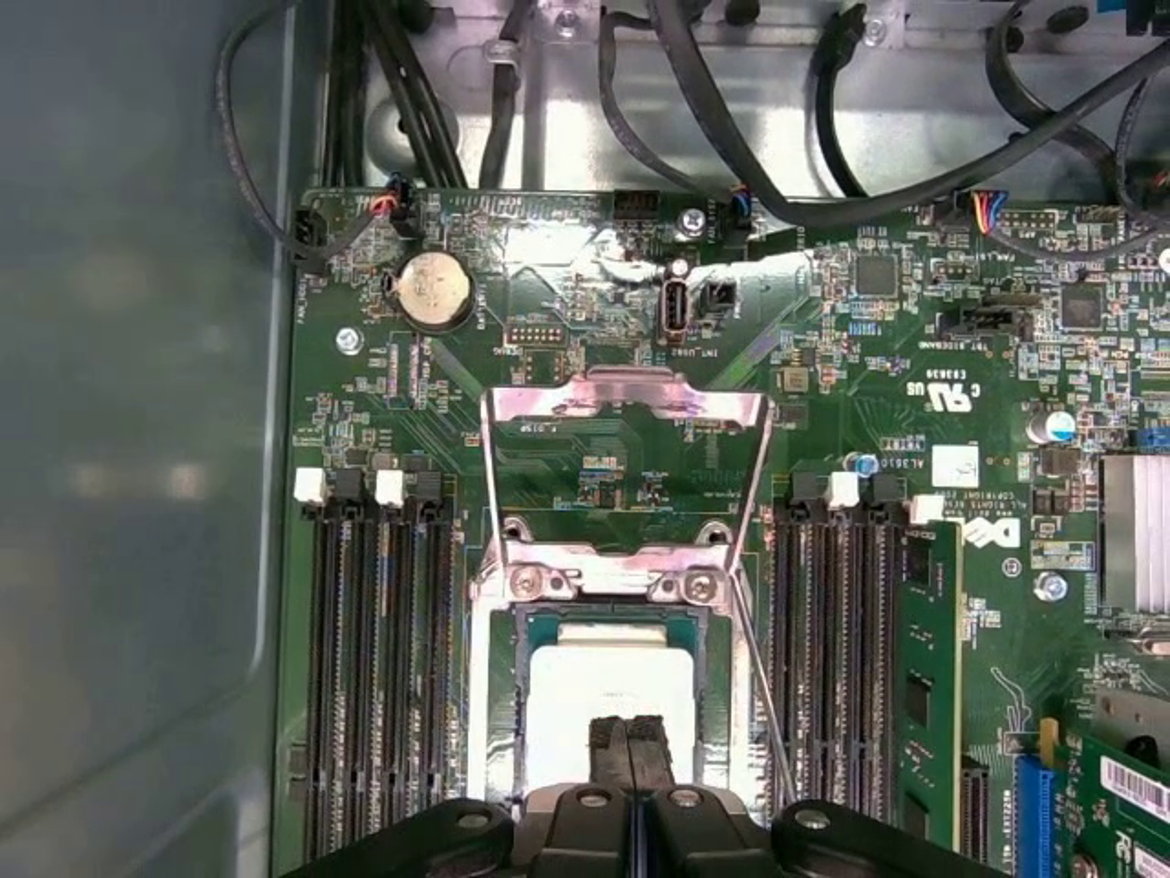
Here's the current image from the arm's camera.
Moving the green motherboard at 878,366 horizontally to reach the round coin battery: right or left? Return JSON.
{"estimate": "left"}
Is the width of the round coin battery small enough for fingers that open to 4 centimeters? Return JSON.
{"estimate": true}
